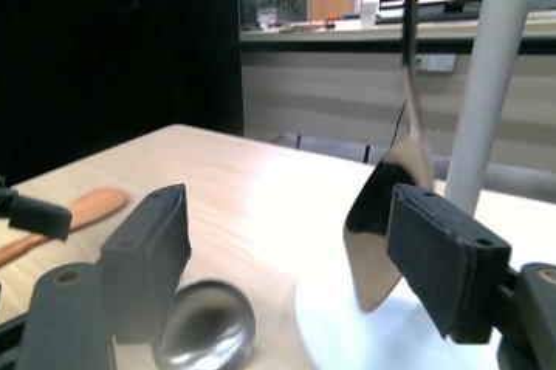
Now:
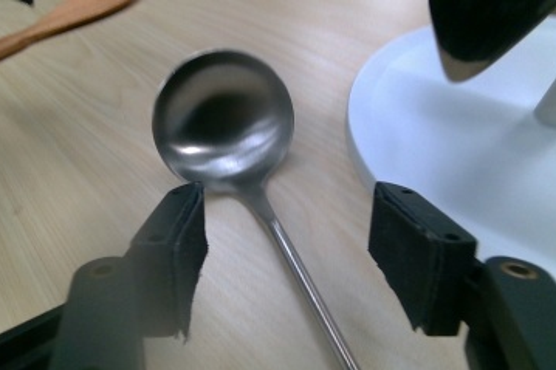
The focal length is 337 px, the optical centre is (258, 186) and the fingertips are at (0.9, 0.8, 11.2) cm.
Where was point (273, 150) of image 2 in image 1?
[240, 351]
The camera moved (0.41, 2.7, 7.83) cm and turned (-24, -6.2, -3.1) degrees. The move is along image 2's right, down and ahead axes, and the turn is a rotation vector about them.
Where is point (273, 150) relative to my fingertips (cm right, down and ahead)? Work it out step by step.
Match in image 1: (240, 351)
Lens distortion: small
With the camera's turn undone = (240, 351) rotated by (24, 6.2, 3.1) degrees = (273, 198)
Parallax in y = 198 - 150 = 48 px
Pixels from centre = 198 - 186 = 12 px
Depth = (focal length · move down - pixels from centre · move ahead) / parallax = (337 · 2.7 - 12 · 7.83) / 48 = (909.9 - 93.96) / 48 = 815.94 / 48 = 17.0 cm
Right of the camera = (x - centre x) · depth / focal length = (273 - 258) · 17.0 / 337 = 0.8 cm
Down from the camera = (y - centre y) · depth / focal length = (150 - 186) · 17.0 / 337 = -1.8 cm
From the fingertips = (right, down, depth) - fingertips = (0.8, -1.8, 17.0) - (0.9, 0.8, 11.2) = (-0.1, -2.6, 5.8) cm
Between the fingers? no
